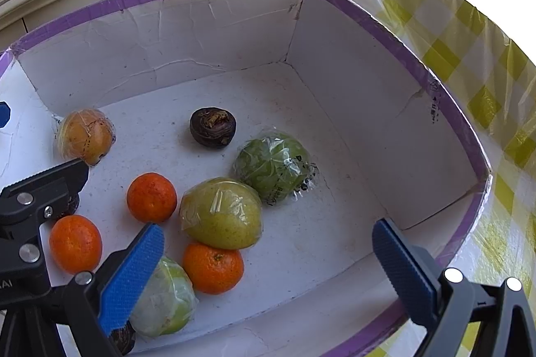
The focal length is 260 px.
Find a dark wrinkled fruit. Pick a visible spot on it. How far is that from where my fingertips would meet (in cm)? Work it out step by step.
Where the fingertips would meet: pixel (270, 223), depth: about 12.9 cm
Dark wrinkled fruit: pixel (211, 124), depth: about 21.5 cm
Ahead = object depth - fingertip depth = 21.5 - 12.9 = 8.6 cm
Right of the fingertips: about -5.1 cm
Down from the fingertips: about -6.1 cm
Distance = sqrt(ahead^2 + right^2 + down^2) = sqrt(8.6^2 + (-5.1)^2 + (-6.1)^2) = 11.7 cm
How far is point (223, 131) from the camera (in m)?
0.22
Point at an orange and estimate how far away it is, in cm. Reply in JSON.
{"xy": [215, 271], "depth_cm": 14.7}
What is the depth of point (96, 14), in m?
0.16
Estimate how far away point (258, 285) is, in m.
0.17
